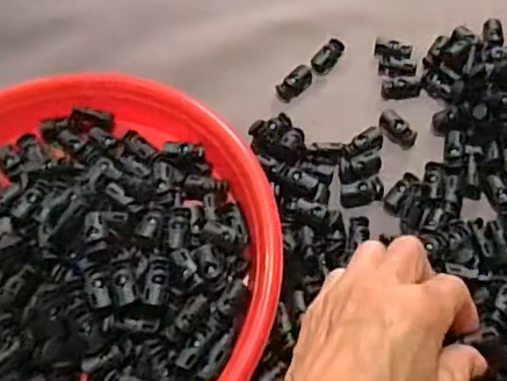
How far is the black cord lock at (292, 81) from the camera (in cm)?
47.2
